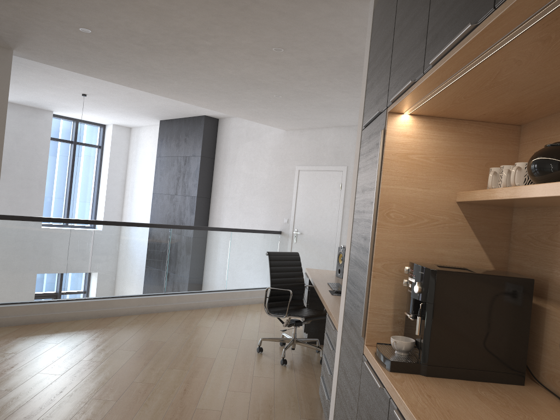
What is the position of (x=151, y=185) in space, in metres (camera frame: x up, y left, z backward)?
(0.52, 2.77, -10.43)

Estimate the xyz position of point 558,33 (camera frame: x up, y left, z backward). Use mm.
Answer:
(416, -656, -1143)

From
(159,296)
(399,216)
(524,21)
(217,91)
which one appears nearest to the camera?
(524,21)

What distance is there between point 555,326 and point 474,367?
0.32m

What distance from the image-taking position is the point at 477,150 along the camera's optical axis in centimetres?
213

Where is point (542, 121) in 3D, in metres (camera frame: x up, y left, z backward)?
(0.36, -1.06, -1.96)

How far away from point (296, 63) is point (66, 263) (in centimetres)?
327

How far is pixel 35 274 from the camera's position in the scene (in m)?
5.06

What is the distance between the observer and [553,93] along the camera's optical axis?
5.29 feet

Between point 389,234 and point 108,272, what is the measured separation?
434 cm

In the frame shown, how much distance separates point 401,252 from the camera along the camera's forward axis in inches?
83.5

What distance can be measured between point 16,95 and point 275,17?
7.12 metres

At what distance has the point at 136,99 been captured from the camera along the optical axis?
7.96 m

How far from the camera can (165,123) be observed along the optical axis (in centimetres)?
961

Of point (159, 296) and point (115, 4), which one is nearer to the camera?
point (115, 4)

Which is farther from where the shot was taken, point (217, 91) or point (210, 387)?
point (217, 91)

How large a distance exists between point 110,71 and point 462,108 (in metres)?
4.21

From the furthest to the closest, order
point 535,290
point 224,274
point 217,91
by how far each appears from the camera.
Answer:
point 224,274 > point 217,91 > point 535,290

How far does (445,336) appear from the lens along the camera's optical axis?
176 cm

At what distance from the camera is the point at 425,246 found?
2.12 metres

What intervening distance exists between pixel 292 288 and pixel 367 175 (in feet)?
8.72

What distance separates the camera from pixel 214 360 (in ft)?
14.4

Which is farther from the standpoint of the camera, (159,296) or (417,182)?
(159,296)
